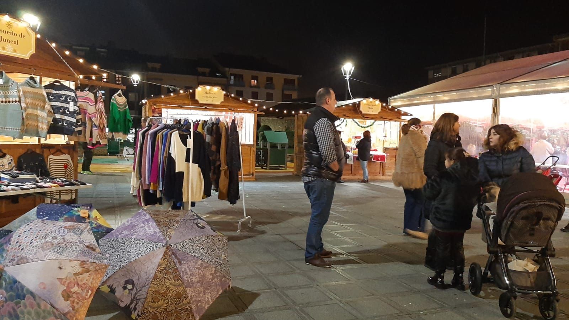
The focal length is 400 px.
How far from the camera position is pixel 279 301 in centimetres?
360

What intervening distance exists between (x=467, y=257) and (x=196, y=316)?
3944 mm

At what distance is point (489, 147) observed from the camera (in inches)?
175

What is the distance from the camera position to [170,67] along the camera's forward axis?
50.4 metres

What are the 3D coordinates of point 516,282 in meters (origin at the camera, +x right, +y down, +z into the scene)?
(1.99, 1.04, 3.43)

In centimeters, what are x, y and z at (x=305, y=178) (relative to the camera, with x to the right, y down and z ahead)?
(24, 21, 460)

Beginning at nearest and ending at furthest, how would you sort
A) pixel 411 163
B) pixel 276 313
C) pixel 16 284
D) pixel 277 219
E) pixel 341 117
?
pixel 16 284 → pixel 276 313 → pixel 411 163 → pixel 277 219 → pixel 341 117

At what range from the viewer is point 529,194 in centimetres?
330

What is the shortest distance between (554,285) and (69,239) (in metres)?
3.72

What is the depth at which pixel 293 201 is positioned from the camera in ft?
29.8

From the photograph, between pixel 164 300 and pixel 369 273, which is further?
pixel 369 273

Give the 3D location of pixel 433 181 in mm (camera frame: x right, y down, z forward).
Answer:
(1502, 220, 4039)

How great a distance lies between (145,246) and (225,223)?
4110mm

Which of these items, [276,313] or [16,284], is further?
[276,313]

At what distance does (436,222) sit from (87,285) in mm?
3156

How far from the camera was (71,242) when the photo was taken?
7.59 feet

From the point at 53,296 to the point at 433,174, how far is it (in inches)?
164

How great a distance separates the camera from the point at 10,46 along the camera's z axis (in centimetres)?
593

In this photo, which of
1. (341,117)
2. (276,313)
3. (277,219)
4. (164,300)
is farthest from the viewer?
(341,117)

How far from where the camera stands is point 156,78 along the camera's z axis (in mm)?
49344

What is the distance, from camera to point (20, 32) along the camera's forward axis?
6059mm

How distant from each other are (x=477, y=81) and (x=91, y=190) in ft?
30.9

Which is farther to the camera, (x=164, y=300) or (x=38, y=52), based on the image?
(x=38, y=52)
